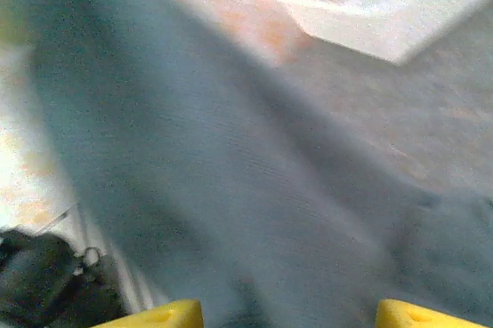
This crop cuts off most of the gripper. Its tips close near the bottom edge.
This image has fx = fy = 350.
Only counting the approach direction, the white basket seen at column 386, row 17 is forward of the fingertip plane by 16.3 in.
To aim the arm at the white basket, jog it 4.8 in to the right and 2.9 in up.
